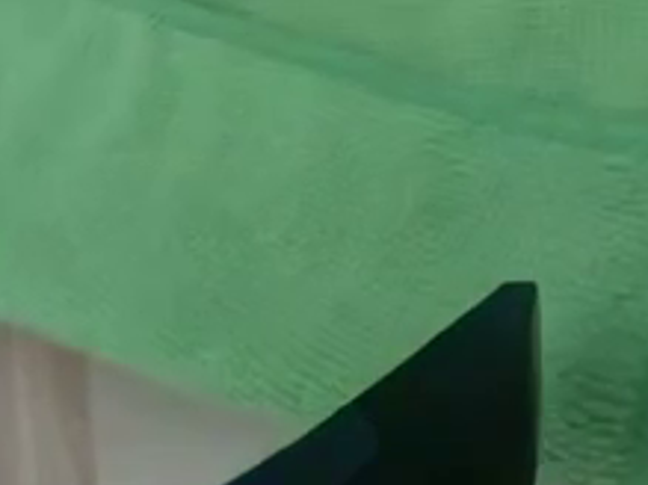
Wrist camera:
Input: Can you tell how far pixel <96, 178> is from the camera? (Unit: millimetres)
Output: 193 millimetres.
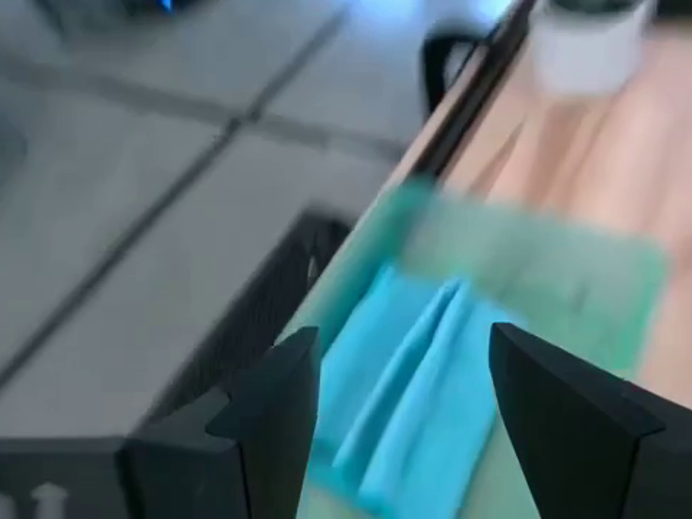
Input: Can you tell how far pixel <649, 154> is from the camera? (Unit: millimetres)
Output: 387 millimetres.
